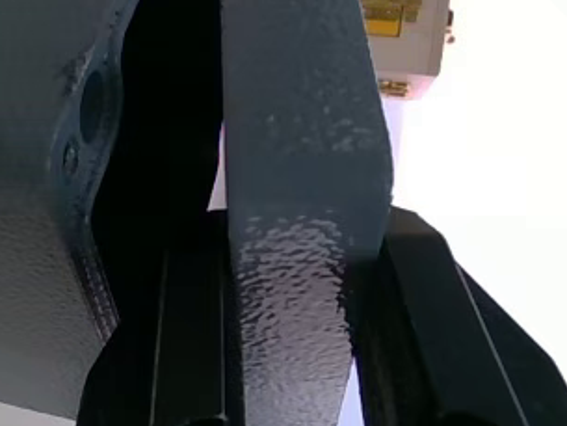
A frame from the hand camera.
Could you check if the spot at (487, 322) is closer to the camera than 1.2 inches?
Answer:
No
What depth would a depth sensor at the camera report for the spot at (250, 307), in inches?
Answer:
3.3
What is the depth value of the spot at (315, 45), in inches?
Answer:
3.1
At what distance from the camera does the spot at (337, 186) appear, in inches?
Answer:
2.8
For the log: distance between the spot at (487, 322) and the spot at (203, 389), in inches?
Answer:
1.1
